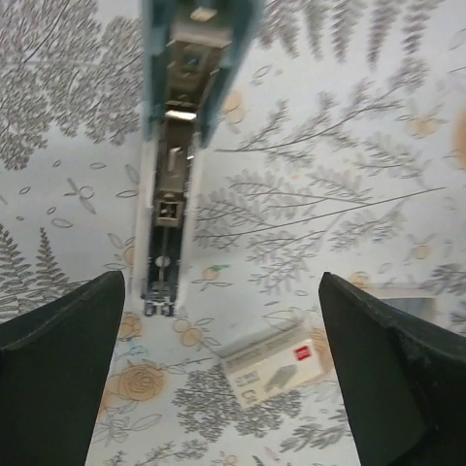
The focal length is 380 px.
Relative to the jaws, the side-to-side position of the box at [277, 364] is 31 mm to the right.
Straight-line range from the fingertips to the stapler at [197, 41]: 87 mm.
